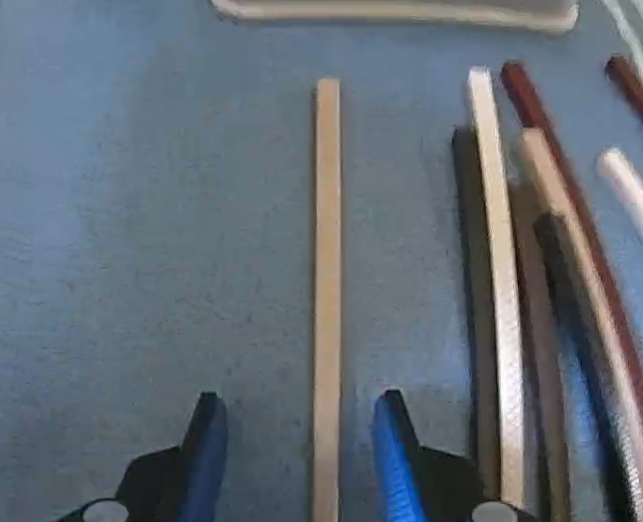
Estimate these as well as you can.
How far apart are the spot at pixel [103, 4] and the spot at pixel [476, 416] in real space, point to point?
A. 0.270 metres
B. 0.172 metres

B

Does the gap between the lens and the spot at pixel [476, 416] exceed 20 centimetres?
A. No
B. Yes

A

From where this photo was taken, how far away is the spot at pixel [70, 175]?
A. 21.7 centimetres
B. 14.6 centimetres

B

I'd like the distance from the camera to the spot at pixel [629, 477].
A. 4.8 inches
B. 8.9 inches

A

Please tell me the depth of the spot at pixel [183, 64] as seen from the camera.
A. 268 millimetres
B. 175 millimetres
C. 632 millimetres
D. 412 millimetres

B

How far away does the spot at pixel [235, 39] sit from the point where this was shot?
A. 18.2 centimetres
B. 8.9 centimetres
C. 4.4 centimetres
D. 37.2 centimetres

A

